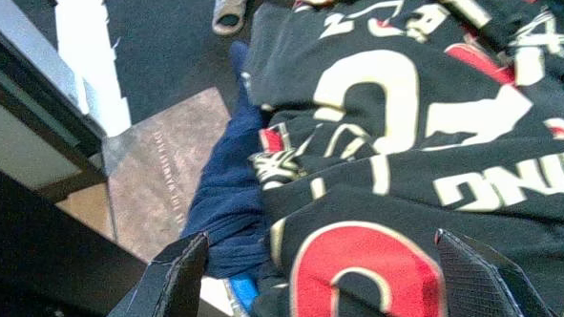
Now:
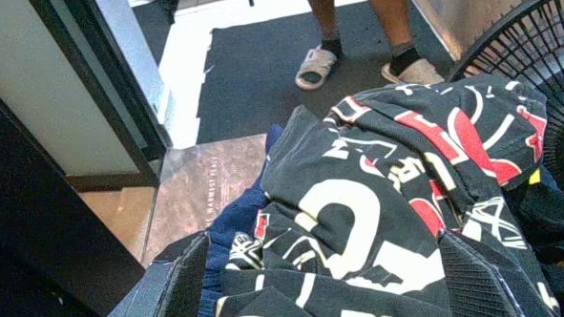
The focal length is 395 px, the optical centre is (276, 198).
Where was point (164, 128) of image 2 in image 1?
[91, 117]
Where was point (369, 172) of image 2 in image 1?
[385, 34]
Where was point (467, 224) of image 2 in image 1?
[518, 54]
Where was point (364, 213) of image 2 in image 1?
[396, 81]
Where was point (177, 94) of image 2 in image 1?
[91, 78]
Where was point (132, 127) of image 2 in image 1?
[55, 126]
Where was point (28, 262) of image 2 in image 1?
[4, 278]
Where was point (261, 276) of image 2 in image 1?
[317, 180]
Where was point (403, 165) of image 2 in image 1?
[421, 15]
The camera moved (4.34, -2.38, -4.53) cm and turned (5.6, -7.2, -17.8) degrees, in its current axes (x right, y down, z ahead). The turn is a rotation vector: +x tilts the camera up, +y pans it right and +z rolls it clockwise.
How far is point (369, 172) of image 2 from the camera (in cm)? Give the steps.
In image 1: (385, 34)
Lens distortion: small
Corrected for the turn = (385, 34) rotated by (-5.6, 7.2, 17.8) degrees = (476, 119)
Parallax in x = 476 − 369 = 107 px
Pixels from centre = 476 − 276 = 200 px
Depth = (focal length × move right − pixels from centre × move ahead) ÷ parallax = (395 × 4.34 − 200 × (-4.53)) ÷ 107 = (1714.3 − (-906)) ÷ 107 = 2620.3 ÷ 107 = 24.5 cm
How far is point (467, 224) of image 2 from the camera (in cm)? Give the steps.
In image 1: (518, 54)
Lens distortion: small
Corrected for the turn = (518, 54) rotated by (-5.6, 7.2, 17.8) degrees = (615, 178)
Parallax in x = 615 − 467 = 148 px
Pixels from centre = 615 − 276 = 339 px
Depth = (focal length × move right − pixels from centre × move ahead) ÷ parallax = (395 × 4.34 − 339 × (-4.53)) ÷ 148 = (1714.3 − (-1535.67)) ÷ 148 = 3249.97 ÷ 148 = 22.0 cm
